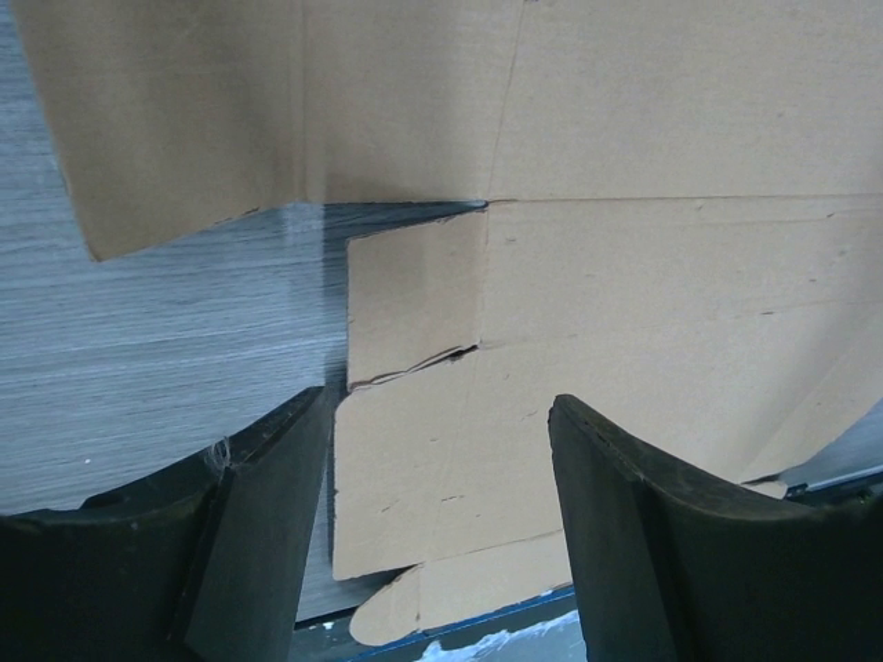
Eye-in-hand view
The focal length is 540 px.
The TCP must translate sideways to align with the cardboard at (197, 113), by 62 millimeters to the left.
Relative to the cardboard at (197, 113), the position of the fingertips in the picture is lower.
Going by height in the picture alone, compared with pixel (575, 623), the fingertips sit higher.
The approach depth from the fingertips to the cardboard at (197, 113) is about 51 millimeters.
